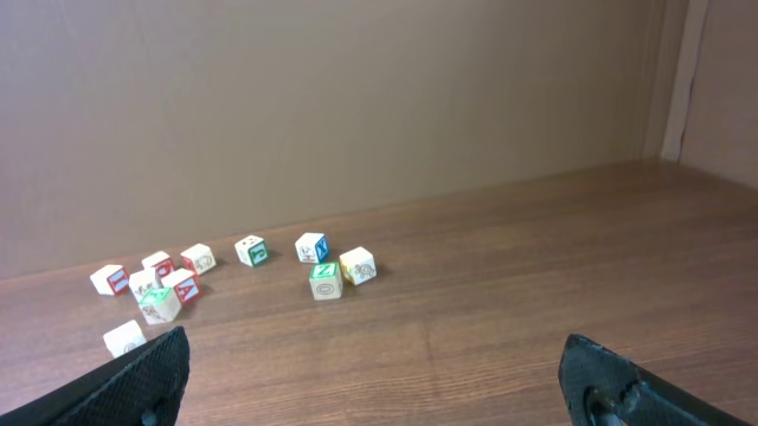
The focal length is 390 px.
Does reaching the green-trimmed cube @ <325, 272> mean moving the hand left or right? left
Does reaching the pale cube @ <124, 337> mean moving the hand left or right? left
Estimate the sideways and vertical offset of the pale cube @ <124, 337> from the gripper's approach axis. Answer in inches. 9.9 in left, 7.9 in down
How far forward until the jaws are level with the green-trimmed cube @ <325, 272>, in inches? 11.5 in
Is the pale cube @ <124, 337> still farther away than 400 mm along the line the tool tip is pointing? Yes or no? no
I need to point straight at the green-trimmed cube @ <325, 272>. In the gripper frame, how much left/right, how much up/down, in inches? 2.3 in left, 6.7 in down
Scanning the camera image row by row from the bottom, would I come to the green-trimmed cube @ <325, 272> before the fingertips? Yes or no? no
